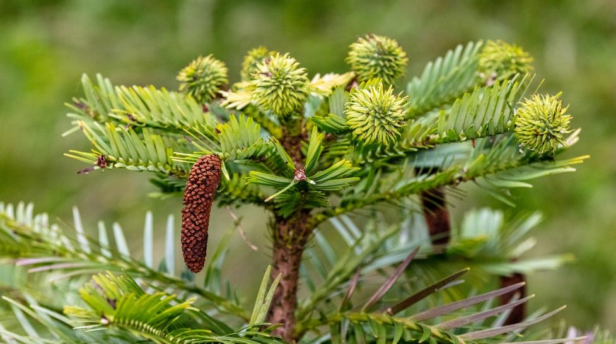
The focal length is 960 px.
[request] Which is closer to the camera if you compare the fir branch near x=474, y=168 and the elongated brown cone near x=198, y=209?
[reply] elongated brown cone
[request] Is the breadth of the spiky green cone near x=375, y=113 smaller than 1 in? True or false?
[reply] false
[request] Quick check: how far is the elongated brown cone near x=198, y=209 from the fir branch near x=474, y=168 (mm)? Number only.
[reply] 234
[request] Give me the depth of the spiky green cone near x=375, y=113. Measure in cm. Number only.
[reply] 66.9
